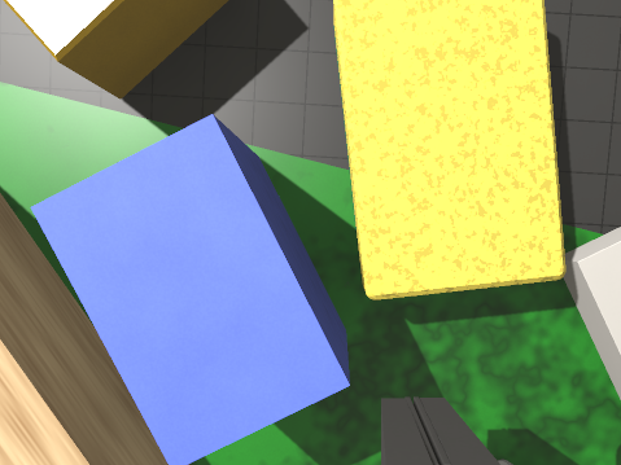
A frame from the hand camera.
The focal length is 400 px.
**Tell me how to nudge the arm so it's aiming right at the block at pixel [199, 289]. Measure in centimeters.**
left 5.6, up 3.4

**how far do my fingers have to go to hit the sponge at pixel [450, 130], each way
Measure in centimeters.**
right 1.9, up 8.4, forward 4.0

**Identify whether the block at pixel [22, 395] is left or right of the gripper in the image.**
left

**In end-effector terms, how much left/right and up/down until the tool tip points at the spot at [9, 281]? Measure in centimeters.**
left 13.7, up 3.1

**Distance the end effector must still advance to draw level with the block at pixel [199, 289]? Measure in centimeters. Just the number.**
0.7

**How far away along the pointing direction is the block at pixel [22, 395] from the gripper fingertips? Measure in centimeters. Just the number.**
2.6

